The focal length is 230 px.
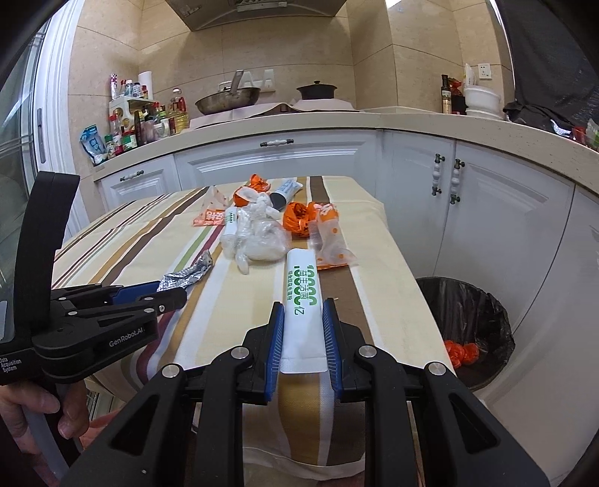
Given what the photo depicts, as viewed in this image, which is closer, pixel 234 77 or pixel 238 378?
pixel 238 378

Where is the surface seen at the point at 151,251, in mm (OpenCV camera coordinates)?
(-213, 0, 273)

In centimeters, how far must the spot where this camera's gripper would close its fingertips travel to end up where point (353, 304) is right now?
5.6

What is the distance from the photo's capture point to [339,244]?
0.650 feet

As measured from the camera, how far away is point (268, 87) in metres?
1.028

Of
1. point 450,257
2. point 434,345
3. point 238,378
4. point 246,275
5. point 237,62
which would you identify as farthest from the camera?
point 237,62

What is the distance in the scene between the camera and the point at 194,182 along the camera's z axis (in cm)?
77.0

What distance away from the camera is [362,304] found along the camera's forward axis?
0.169m

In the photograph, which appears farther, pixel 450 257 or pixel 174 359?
pixel 450 257

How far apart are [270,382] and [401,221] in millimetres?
840

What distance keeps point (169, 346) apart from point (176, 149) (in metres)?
0.779

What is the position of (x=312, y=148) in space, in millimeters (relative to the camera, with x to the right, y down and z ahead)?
(36, -379, 778)

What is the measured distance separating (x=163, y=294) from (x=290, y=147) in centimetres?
73.7

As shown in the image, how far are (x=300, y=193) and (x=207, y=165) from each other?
0.518 metres

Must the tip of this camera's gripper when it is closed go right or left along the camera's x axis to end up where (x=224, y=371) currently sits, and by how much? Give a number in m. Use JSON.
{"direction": "left", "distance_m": 0.027}

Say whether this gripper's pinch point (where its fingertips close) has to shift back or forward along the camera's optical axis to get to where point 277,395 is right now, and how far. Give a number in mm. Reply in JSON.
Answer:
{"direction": "back", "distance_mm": 18}

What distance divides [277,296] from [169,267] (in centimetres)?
14.5

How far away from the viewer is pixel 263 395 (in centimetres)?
6.1

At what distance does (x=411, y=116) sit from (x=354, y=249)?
0.578 metres

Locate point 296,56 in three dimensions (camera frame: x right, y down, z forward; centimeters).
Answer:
(-3.6, -114.0, 97.4)

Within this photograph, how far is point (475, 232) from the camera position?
1.433ft

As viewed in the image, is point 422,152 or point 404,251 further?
point 404,251

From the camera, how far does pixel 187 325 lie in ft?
0.520

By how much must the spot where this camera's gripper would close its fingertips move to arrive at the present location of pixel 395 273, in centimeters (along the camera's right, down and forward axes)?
(8.3, -1.7, 6.8)

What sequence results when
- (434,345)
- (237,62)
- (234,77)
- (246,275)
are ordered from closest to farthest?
(434,345) → (246,275) → (234,77) → (237,62)

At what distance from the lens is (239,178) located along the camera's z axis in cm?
78.9

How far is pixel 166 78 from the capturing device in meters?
0.897
